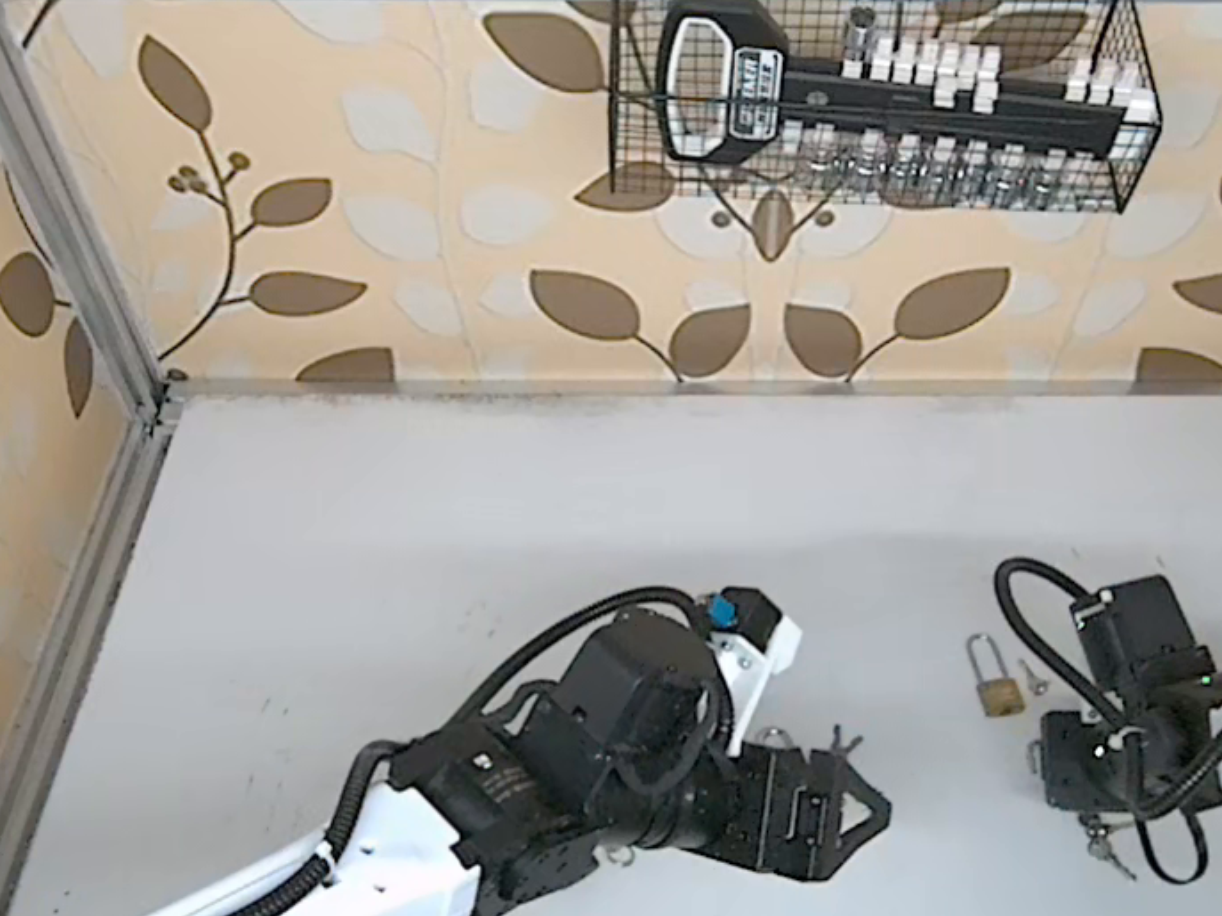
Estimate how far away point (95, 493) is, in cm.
122.3
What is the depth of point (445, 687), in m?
0.706
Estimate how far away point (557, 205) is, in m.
1.116
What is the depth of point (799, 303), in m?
1.194
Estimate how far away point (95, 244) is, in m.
1.141
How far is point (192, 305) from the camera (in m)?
1.209
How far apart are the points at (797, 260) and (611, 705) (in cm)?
65.1
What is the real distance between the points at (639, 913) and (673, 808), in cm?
30.5
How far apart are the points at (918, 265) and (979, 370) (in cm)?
14.1
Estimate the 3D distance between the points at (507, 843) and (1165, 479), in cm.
78.9
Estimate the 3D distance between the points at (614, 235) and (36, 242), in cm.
48.7
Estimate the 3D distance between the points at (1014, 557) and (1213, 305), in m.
0.483
